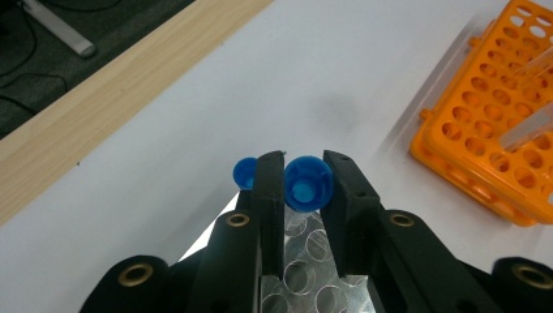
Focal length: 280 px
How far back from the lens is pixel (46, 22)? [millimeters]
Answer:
About 1177 mm from the camera.
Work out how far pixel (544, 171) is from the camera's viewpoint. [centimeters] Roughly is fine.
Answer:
Around 24 cm.
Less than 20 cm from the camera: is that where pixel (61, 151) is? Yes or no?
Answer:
No.
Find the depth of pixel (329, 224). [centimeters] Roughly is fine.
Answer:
Maybe 10 cm.
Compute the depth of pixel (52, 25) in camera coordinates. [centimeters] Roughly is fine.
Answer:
I'd estimate 117 cm.
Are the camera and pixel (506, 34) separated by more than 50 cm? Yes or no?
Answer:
No.
